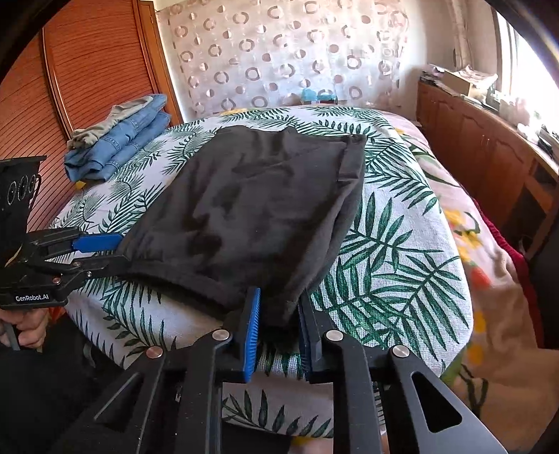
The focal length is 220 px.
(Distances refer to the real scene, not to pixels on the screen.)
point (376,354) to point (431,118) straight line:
216 cm
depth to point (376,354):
7 cm
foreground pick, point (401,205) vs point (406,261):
point (406,261)
